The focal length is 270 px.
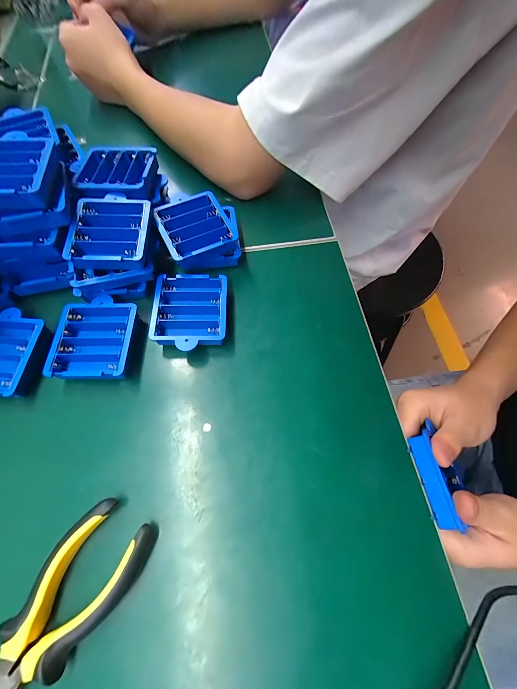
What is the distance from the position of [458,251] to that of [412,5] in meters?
1.35

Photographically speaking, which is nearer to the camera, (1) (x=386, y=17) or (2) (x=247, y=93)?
(1) (x=386, y=17)

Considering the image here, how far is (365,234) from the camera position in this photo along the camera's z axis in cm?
42.8

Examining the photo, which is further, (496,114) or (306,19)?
(496,114)

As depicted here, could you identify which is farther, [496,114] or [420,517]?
[496,114]

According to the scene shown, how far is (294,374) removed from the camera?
24.4cm

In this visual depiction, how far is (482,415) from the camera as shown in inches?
8.99

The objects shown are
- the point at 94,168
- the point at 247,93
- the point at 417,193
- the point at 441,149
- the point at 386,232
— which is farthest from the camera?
the point at 386,232

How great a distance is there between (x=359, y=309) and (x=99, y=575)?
0.29m

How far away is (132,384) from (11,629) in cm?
15.9

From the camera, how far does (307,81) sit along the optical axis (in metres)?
0.24

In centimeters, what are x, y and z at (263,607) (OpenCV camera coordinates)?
(0.3, 17.8, 17.5)

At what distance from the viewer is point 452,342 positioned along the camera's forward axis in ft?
3.57

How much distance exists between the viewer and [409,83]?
0.24m

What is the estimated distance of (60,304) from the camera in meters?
0.28

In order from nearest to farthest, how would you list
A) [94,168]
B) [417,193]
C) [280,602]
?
[280,602] < [94,168] < [417,193]

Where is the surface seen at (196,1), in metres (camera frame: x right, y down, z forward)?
(-0.126, -0.698, 0.599)

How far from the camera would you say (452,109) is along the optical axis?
0.28 meters

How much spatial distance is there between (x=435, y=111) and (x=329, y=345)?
25.1 centimetres

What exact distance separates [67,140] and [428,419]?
43.8 centimetres

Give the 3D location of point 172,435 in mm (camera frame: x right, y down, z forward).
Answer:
(-70, 75, 219)

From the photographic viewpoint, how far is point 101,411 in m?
0.23

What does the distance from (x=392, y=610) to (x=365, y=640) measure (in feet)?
0.08
